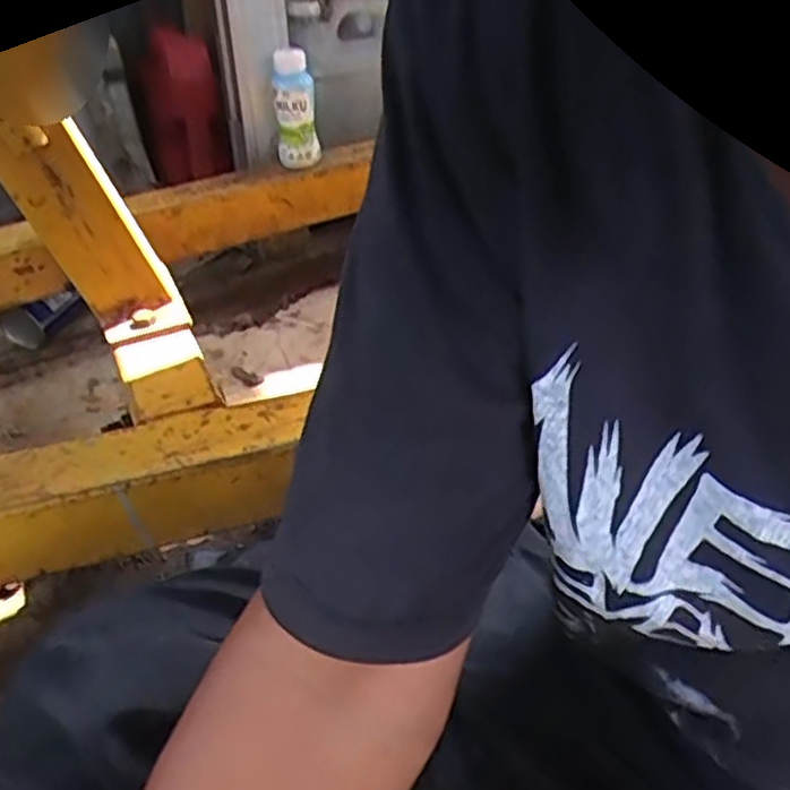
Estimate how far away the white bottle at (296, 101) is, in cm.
102.5
